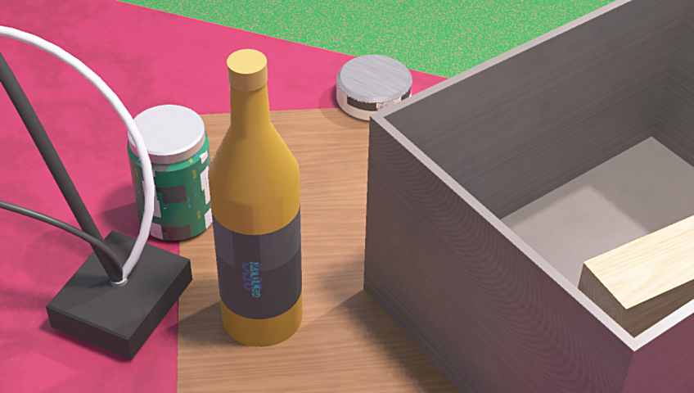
Of the point at <448, 388> and the can @ <371, 85>, the one nearer the lens is the point at <448, 388>.
Measured in 3D, the distance from the bottle @ <255, 214> to the jar @ <173, 171> is 172 mm.
In this image, the jar @ <173, 171> is behind the bottle @ <255, 214> by roughly 143 mm.
The camera is separated from the point at <538, 92> by 1057 mm.
From where the picture was taken, the point at <650, 225> is about 1153 mm away.
In this image, the depth of the point at <601, 246> is roughly 1131 mm.
Taking depth into account, the can @ <371, 85> and the point at <650, 225> are 338 mm apart.
The direct distance between the point at <601, 246> and the point at <538, 92> works out to 182 mm.
